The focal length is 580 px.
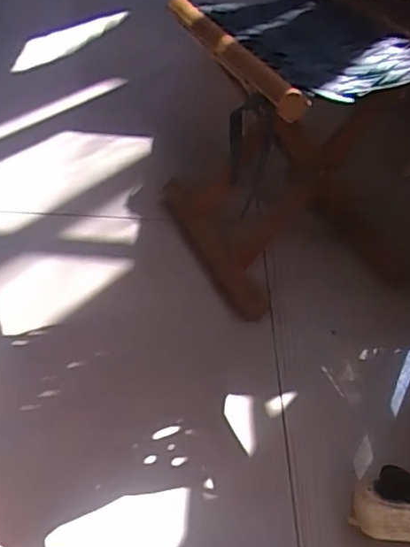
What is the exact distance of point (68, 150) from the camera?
3.423ft

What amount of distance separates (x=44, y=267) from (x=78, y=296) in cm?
7.0

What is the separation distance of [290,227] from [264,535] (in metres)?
0.453

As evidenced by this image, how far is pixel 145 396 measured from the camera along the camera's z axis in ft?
2.098

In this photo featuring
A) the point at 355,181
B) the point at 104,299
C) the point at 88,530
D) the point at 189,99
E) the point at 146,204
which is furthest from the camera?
the point at 189,99

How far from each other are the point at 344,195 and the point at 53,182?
1.527ft

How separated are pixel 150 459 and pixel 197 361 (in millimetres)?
142

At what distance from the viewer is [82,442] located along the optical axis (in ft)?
1.934

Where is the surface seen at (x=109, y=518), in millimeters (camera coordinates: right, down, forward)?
(-88, 226, 525)

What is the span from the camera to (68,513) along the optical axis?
52.4cm

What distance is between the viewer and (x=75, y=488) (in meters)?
0.546

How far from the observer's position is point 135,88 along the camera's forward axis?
125.7cm

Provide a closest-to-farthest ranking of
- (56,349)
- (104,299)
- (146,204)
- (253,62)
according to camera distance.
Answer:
(253,62) → (56,349) → (104,299) → (146,204)

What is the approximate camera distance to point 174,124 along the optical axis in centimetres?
123.9

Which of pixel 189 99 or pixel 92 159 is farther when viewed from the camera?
pixel 189 99

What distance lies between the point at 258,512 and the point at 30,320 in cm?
37.3

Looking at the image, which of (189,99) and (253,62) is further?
(189,99)

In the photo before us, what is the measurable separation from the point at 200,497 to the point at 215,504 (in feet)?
0.052

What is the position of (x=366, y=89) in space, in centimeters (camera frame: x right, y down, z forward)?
(16.8, -19.1, 62.2)

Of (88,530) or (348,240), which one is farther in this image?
(348,240)

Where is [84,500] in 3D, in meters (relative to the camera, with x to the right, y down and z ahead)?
(-0.113, 0.214, 0.537)

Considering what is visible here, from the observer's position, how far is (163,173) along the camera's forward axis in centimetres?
96.4

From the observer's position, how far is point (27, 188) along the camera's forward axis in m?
0.948
